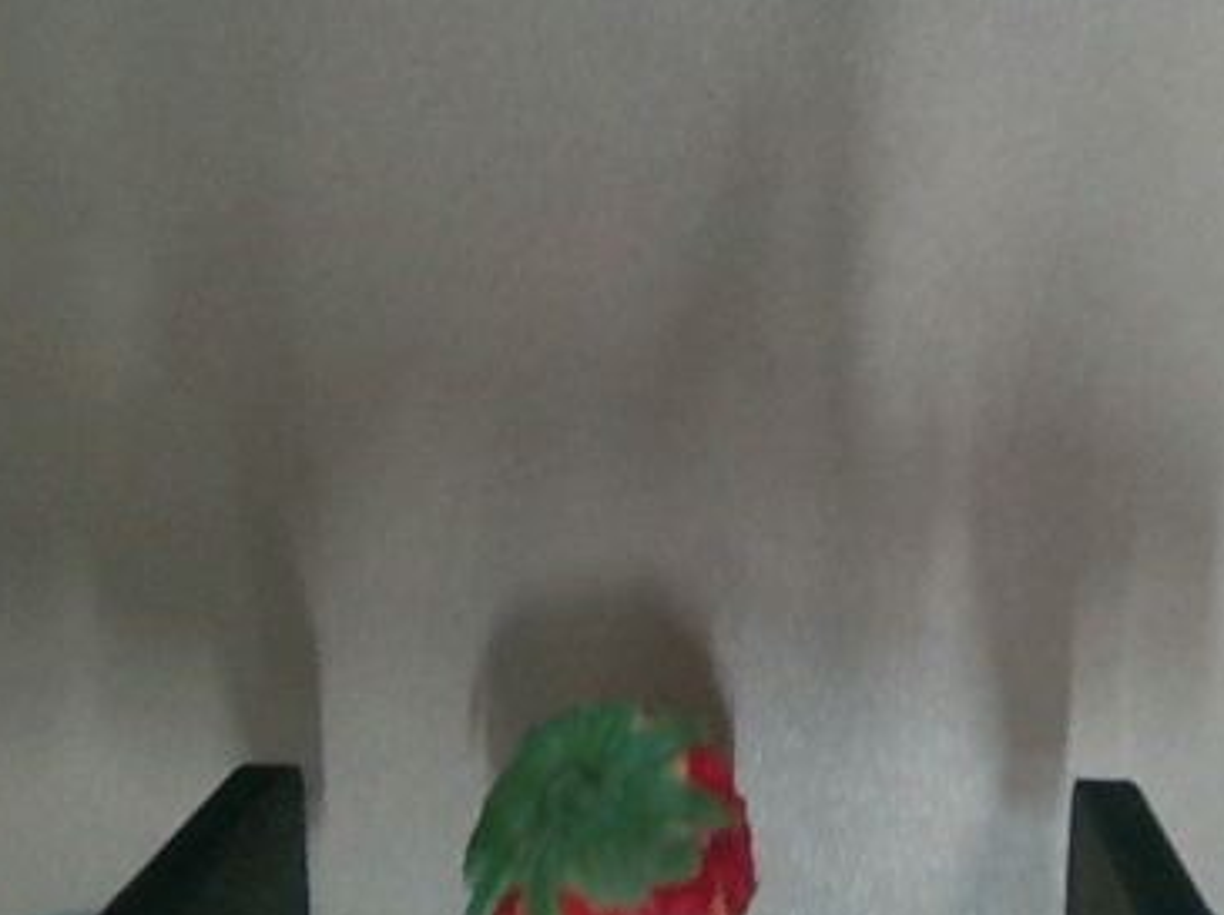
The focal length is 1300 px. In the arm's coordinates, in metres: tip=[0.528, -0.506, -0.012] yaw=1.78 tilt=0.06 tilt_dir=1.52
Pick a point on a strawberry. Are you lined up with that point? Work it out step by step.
Strawberry: at (608, 863)
Where the gripper would land: (690, 850)
Error right in the image: about -0.008 m
Error up in the image: about 0.014 m
Image right, in the arm's axes = (cos(yaw), sin(yaw)) = (cos(1.78), sin(1.78)) = (-0.208, 0.978)
Image up, in the arm's axes = (-sin(yaw), cos(yaw)) = (-0.978, -0.208)
Move = error right * image right + error up * image up = -0.008 * (-0.208, 0.978) + 0.014 * (-0.978, -0.208) = (-0.012, -0.011) m
Target = tip + move = (0.528, -0.506) + (-0.012, -0.011) = (0.516, -0.517) m
Length of the move = sqrt((-0.012)^2 + (-0.011)^2) = 0.016 m
Lined up (within 0.02 m)? 0.016 < 0.02, so yes
